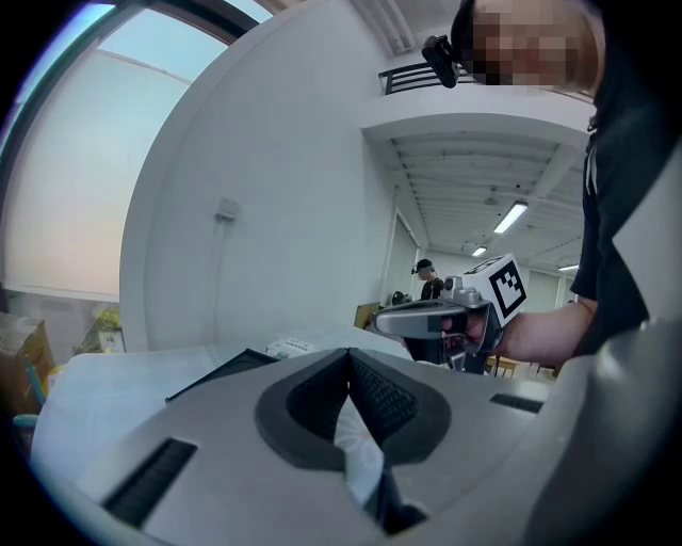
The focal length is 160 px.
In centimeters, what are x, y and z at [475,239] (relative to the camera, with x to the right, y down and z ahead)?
(331.8, -80.1, 332.4)

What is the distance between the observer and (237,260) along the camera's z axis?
629 mm

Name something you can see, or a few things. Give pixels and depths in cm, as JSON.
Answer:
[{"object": "box", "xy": [221, 369], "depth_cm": 27.3}]

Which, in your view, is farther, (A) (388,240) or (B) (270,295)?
(A) (388,240)

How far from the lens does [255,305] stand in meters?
0.733

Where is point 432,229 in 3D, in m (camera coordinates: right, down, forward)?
(2.201, -1.029, 3.622)

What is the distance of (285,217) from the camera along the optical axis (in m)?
0.793

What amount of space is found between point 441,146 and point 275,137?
1744 mm

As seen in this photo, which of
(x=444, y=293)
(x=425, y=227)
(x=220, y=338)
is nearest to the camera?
(x=444, y=293)

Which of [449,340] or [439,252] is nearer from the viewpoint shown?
[449,340]

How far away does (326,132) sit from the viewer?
0.881m

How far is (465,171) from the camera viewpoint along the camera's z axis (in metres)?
1.551

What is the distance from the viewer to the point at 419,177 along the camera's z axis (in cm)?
200.0

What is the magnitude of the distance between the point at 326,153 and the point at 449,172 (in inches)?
69.13

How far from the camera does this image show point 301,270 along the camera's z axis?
95.2 centimetres

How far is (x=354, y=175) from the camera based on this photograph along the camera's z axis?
1.230 m

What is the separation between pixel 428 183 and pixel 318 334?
2515mm

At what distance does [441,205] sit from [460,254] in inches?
98.70
